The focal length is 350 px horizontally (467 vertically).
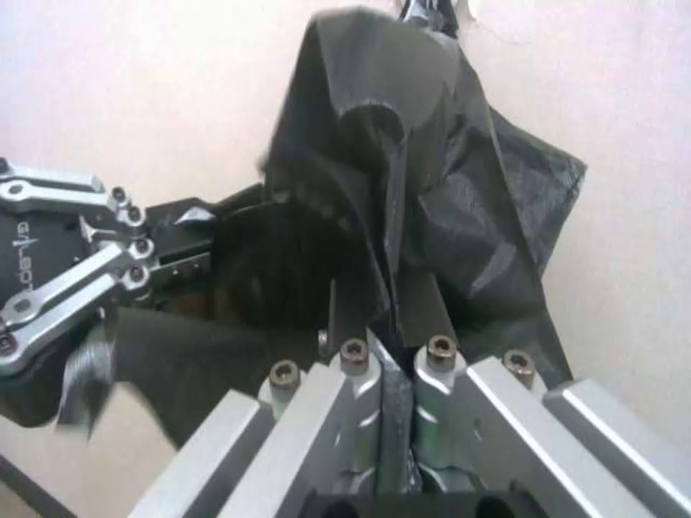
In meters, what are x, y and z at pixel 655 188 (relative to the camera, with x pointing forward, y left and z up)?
(0.271, -0.242, 0.041)

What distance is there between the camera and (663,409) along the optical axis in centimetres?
29.2

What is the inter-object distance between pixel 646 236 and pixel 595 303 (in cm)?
5.4

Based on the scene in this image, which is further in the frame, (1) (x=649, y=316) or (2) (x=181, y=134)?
(2) (x=181, y=134)

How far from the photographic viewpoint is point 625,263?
286 mm

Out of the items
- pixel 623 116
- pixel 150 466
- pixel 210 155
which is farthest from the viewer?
pixel 150 466

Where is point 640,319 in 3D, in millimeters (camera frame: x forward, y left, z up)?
(287, -244, -39)

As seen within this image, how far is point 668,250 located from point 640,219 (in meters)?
0.027

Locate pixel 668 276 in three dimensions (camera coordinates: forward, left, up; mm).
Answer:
(277, -257, -12)

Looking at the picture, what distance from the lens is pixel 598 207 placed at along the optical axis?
11.32 inches

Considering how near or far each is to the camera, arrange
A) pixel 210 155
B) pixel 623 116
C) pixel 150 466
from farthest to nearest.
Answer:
pixel 150 466 → pixel 210 155 → pixel 623 116

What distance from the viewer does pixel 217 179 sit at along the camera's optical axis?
0.393 m

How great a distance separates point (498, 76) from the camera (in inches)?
11.87

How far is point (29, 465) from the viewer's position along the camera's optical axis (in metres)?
0.787

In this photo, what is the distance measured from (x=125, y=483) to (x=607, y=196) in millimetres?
791

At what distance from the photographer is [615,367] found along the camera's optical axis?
0.300 metres

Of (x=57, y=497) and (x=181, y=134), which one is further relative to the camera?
(x=57, y=497)

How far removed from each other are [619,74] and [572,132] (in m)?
0.042

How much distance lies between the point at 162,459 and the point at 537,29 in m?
0.673

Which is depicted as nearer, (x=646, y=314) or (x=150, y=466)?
(x=646, y=314)

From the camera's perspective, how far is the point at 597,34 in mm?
270

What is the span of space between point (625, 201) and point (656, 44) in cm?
8.8

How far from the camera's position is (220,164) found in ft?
1.270
